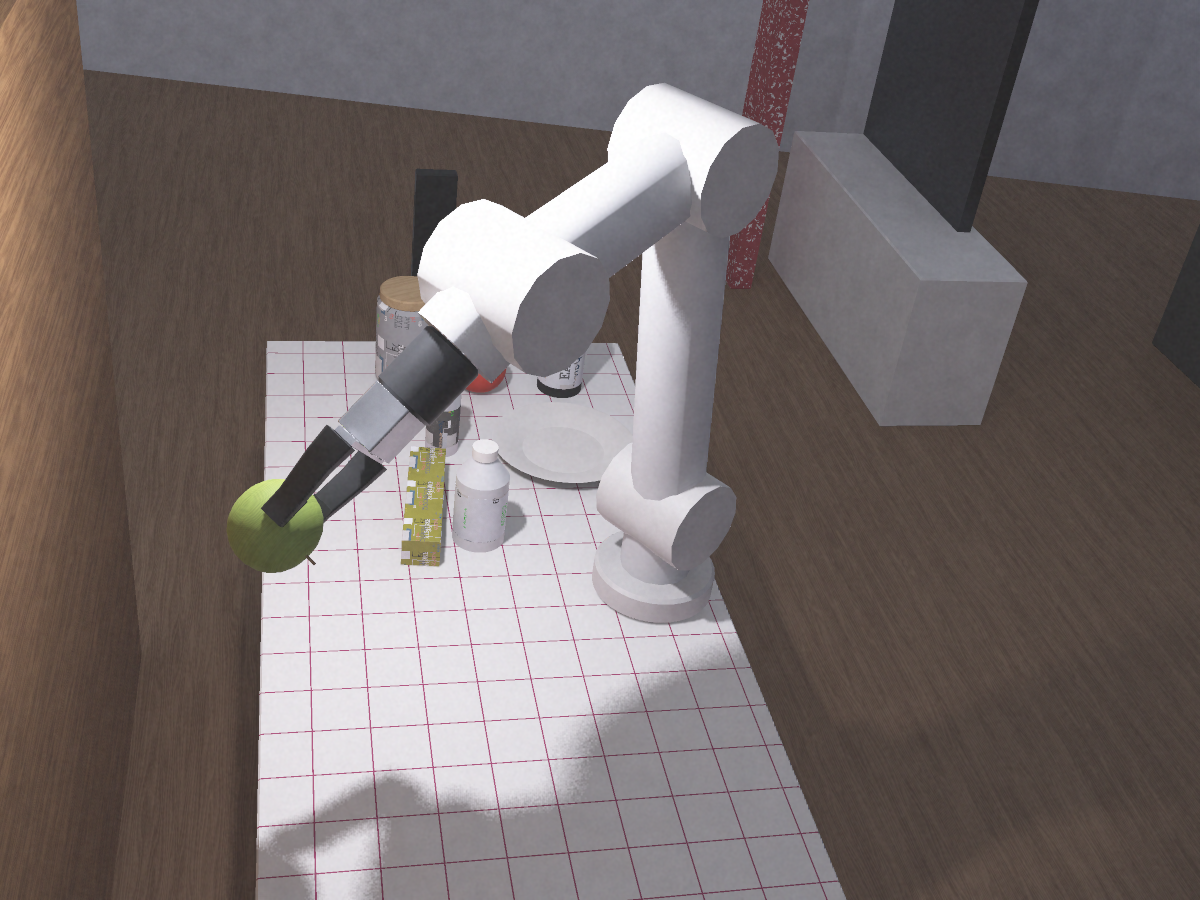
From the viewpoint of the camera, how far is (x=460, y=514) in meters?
1.546

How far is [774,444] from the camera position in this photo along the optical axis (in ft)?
9.864

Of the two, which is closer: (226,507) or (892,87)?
(226,507)

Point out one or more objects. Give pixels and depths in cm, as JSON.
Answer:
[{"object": "bottle", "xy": [481, 499], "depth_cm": 152.3}]

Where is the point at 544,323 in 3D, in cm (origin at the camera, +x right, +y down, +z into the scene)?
(-4.4, -10.0, 103.9)

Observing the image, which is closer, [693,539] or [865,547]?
[693,539]

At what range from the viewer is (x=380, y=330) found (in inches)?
71.17

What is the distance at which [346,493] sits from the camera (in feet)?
3.654

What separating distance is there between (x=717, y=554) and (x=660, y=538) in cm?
122.4

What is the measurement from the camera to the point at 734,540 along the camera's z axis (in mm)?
2683

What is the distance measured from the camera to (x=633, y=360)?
10.671ft

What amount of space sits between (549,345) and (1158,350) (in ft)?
10.006

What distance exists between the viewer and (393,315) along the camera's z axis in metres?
1.779

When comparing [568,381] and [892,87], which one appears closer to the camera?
[568,381]

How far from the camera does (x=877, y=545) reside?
2728 mm

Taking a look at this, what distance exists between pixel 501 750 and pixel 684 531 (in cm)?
30.7

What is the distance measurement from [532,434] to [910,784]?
3.035 ft

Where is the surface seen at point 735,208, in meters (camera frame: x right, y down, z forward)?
(0.124, -0.222, 1.204)
